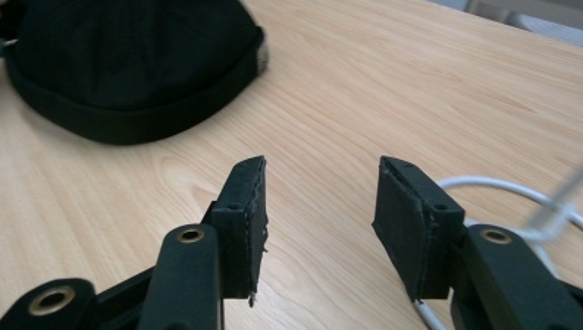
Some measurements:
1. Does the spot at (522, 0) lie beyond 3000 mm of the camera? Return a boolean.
false
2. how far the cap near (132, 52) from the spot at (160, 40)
23 mm
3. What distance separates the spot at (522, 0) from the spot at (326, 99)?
1305 mm
